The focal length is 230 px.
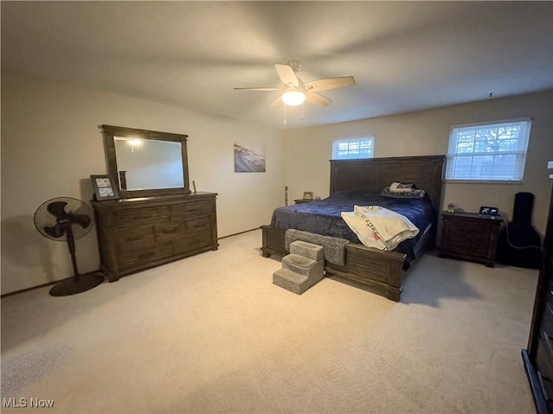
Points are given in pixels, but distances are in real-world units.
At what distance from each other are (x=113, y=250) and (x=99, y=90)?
206cm

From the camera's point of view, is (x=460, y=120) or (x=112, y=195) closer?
(x=112, y=195)

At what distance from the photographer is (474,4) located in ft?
4.76

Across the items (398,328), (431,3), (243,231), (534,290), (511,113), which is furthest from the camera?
(243,231)

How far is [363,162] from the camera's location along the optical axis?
4556 millimetres

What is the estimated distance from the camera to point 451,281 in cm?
276

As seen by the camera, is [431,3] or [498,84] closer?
[431,3]

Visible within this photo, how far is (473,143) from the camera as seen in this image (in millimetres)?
3577

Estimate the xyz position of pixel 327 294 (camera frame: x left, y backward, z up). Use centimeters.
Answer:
(-56, -250, -96)

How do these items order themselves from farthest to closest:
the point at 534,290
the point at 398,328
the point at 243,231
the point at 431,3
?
the point at 243,231 > the point at 534,290 > the point at 398,328 > the point at 431,3

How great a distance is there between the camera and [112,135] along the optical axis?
3.06 meters

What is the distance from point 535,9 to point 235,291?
3.31m

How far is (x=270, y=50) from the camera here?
199 centimetres

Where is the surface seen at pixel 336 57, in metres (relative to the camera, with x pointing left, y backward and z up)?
(-0.56, -2.12, 1.40)

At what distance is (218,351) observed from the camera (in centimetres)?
172

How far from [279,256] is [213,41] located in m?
2.78

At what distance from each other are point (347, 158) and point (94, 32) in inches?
172

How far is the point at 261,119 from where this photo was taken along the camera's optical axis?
4.59 m

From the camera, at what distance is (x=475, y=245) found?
3.24 meters

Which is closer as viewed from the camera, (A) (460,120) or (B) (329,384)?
(B) (329,384)

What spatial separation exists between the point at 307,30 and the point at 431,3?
0.80m

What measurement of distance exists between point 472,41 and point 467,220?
7.86 feet

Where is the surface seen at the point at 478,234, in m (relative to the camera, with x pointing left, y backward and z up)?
(-2.86, -3.22, -0.39)
